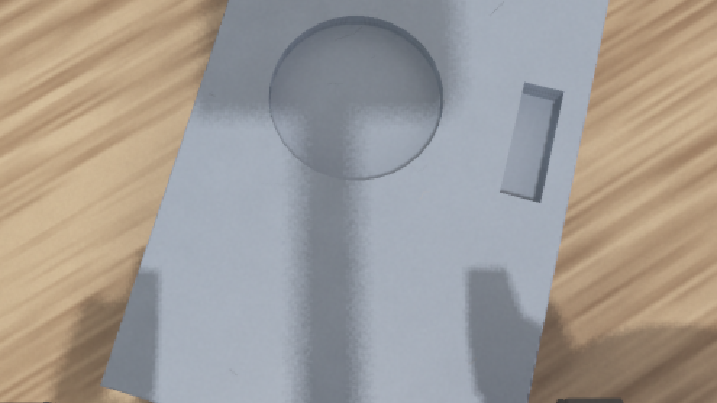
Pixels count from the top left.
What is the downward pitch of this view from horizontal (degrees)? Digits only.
78

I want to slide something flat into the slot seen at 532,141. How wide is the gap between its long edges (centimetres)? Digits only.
1.2

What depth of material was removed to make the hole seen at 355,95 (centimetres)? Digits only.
0.6

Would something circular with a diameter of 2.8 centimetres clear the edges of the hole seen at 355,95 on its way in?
yes

